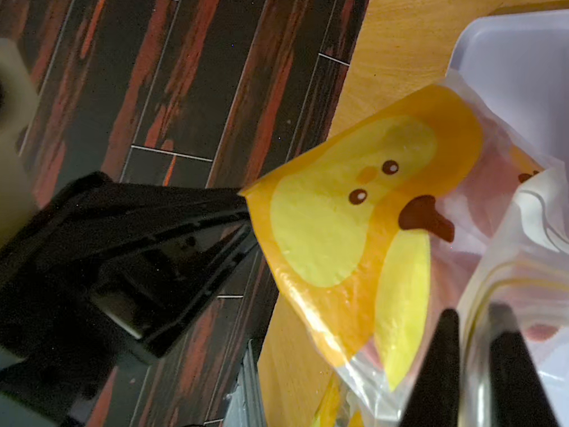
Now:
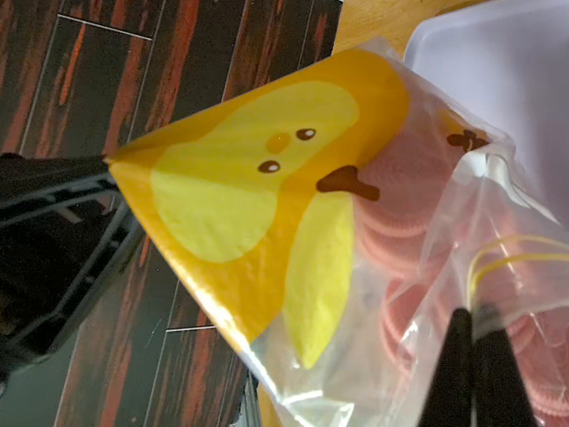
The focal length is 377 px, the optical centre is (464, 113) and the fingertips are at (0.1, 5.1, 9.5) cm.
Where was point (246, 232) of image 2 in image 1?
[342, 261]
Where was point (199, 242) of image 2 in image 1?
[306, 268]
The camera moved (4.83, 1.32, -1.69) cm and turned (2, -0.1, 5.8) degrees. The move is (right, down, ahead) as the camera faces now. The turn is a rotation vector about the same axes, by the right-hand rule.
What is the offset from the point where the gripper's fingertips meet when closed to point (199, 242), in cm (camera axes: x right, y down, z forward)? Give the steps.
Match in image 1: (306, 268)
Lens distortion: small
With the camera's turn undone = (306, 268) rotated by (-2, 0.1, -5.8) degrees = (322, 299)
Disparity in x = 322 − 199 = 123 px
Pixels from centre = 322 − 464 = -142 px
Depth = (focal length × move right − pixels from centre × move ahead) ÷ disparity = (377 × 4.83 − (-142) × (-1.69)) ÷ 123 = (1820.91 − 239.98) ÷ 123 = 1580.93 ÷ 123 = 12.9 cm
Right of the camera ≈ -9.2 cm
Down from the camera ≈ 4.1 cm
From the fingertips = (right, down, depth) − fingertips = (-9.2, 4.1, 12.9) − (0.1, 5.1, 9.5) = (-9.3, -1.0, 3.4) cm
Between the fingers? no
